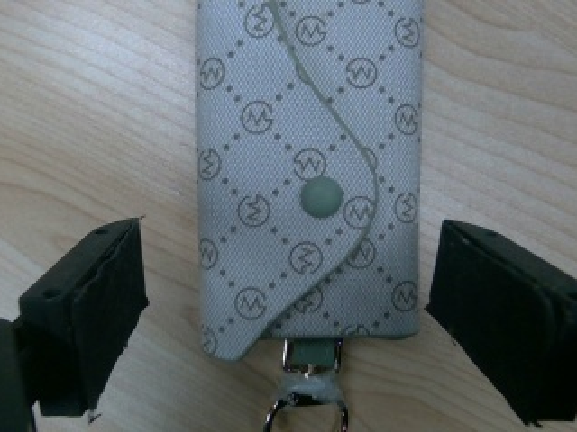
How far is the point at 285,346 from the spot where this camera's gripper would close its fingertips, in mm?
35

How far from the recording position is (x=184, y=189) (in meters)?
0.12

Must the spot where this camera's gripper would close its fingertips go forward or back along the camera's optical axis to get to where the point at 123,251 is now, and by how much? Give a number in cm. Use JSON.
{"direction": "back", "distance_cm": 3.2}

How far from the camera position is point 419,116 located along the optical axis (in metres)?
0.11

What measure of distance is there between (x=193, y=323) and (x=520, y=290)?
9.3 cm

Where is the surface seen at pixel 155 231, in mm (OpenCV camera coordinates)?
(-43, 5, 125)

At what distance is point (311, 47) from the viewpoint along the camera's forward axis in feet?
0.35

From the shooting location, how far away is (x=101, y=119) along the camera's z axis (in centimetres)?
12.2

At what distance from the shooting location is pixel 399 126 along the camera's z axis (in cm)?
10.9

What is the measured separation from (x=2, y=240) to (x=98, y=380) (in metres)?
0.08

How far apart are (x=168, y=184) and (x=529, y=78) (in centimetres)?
11.9

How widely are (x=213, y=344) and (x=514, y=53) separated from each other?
12.8cm

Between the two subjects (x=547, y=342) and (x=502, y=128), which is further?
(x=502, y=128)

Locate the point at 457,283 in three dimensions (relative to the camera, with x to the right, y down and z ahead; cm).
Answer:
(3.6, 1.5, 8.7)

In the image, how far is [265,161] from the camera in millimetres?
101

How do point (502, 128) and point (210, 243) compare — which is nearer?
point (210, 243)

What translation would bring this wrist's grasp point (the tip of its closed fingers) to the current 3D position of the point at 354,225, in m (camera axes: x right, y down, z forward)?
(0.018, -0.004, -0.010)

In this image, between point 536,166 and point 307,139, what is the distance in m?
0.08

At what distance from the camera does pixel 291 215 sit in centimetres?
10.2

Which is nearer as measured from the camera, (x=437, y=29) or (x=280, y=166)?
(x=280, y=166)

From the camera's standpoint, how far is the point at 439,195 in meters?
0.13

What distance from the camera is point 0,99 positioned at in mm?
120

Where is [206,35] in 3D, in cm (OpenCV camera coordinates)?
(-2.2, -4.8, 10.3)

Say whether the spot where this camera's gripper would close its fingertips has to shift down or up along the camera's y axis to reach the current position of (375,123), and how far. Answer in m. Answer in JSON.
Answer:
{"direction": "up", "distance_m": 0.031}

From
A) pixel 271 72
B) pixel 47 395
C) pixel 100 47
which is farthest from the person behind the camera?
pixel 100 47

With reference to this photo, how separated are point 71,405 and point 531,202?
0.453ft

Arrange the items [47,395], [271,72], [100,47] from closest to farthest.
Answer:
[47,395] → [271,72] → [100,47]
